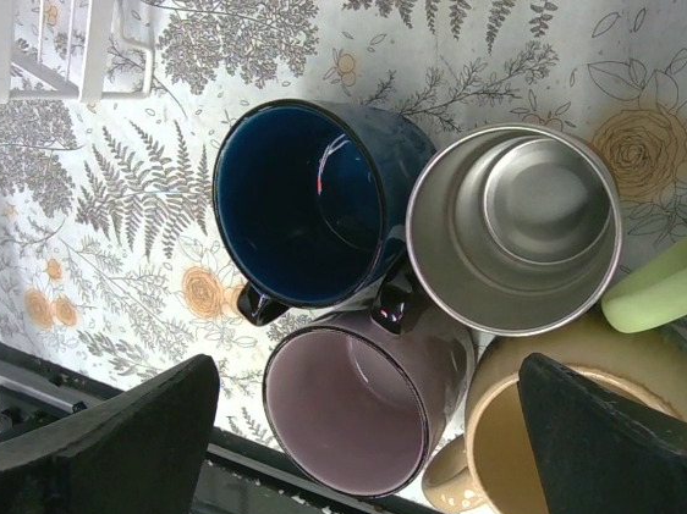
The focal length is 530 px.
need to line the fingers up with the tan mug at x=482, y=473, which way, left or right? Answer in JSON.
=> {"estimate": "right"}
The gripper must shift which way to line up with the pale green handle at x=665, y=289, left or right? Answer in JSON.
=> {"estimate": "right"}
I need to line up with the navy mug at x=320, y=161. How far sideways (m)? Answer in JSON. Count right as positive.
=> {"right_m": -0.027}
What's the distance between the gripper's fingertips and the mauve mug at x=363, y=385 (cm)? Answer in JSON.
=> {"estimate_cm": 17.1}
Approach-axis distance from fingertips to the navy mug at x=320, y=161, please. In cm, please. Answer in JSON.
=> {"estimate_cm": 16.6}
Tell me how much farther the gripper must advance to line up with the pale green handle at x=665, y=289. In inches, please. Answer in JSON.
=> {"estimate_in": 1.1}
